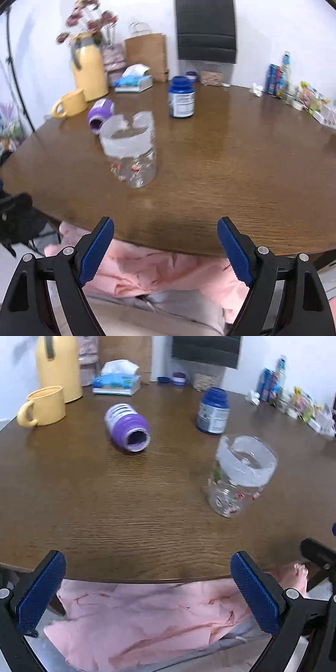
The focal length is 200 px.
How far away does the brown table seen at column 85, row 500 sit from the point where this was shot in centimeters? Just the number.
Answer:
23.9
How far away does the purple cup seen at column 128, row 427 sit from the point where this was shot in centimeters? Just the number.
Answer:
28.5
How far away does the paper bag seen at column 125, row 348 sit from the point where this was shot in centimeters? Just the number.
Answer:
55.3
